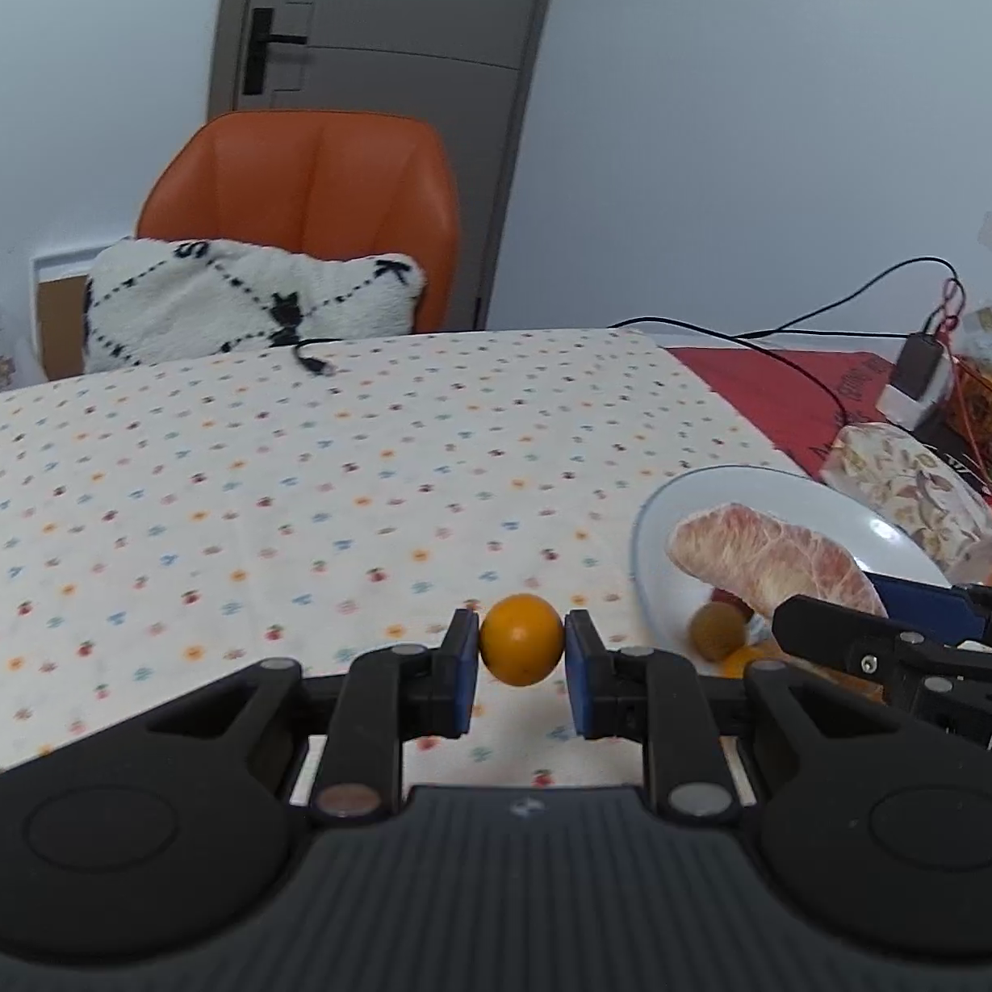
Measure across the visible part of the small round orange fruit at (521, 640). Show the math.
True span ~ 2.4 cm
Endpoints: (521, 594), (521, 687)
Span in the image = 687 - 594 = 93 px
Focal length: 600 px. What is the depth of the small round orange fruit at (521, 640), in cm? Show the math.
Depth = focal length * true span / span in the image = 600 * 2.4 / 93 = 15.5 cm
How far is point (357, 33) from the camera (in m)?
1.164
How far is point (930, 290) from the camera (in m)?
0.698
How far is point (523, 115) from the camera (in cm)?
151.3
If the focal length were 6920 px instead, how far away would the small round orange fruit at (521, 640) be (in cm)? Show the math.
Depth = focal length * true span / span in the image = 6920 * 2.4 / 93 = 178.6 cm
